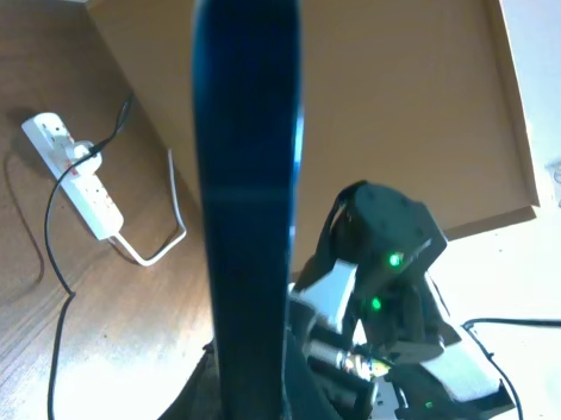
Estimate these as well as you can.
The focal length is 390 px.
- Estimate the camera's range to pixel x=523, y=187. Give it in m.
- Estimated at 0.910 m.
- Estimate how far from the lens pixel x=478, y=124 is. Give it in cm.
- Depth: 86.3 cm.
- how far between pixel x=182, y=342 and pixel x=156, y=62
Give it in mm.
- Somewhere around 618 mm.
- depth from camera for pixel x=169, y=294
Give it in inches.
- Looks like 29.2 in.
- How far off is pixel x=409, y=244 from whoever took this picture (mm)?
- It's roughly 237 mm from the lens.
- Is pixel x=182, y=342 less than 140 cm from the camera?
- Yes
